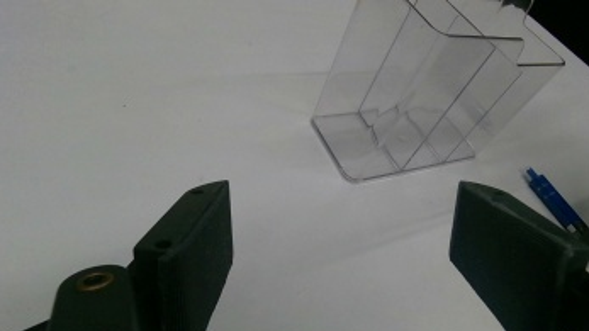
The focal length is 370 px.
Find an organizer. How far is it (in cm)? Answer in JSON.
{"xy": [442, 65], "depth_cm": 16.6}
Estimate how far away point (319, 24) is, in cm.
33.3
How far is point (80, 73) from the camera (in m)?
0.214
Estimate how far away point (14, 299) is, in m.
0.139
